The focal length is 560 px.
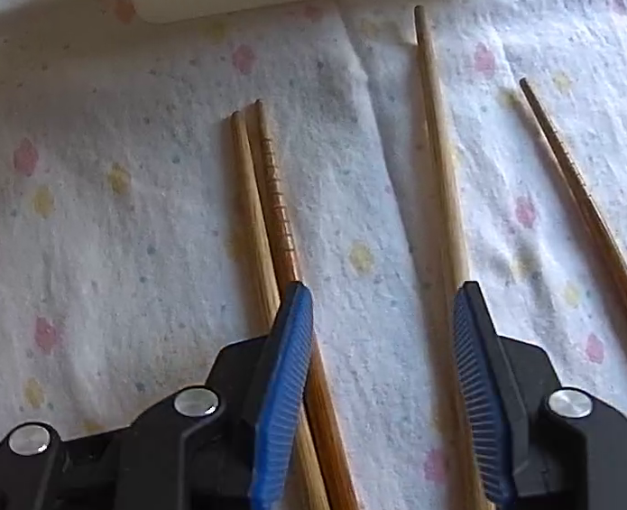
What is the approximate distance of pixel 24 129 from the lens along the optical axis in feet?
0.470

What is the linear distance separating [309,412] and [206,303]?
0.039 metres

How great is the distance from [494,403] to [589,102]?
129 millimetres

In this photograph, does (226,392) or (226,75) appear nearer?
(226,392)

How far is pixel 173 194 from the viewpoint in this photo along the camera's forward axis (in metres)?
0.147

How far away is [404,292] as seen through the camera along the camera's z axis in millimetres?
150

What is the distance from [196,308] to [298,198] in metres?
0.040

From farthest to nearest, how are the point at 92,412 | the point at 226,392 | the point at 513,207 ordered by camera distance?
the point at 513,207
the point at 92,412
the point at 226,392

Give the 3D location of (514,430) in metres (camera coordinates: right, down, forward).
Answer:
(0.029, 0.027, 0.076)

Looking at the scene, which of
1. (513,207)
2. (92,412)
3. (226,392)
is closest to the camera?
(226,392)

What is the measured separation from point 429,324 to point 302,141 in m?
0.061

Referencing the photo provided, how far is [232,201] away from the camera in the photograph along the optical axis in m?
0.148

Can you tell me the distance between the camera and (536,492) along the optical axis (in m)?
0.066

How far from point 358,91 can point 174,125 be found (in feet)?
0.176

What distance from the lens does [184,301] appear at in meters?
0.143

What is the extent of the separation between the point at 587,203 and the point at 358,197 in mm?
73

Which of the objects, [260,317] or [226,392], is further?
[260,317]

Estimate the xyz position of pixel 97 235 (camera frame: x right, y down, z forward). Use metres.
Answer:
(-0.058, -0.004, 0.143)

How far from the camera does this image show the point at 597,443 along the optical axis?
68 mm

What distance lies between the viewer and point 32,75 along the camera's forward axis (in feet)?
0.476

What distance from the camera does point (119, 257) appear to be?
14.3cm

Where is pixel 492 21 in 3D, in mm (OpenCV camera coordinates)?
(58, -76, 165)
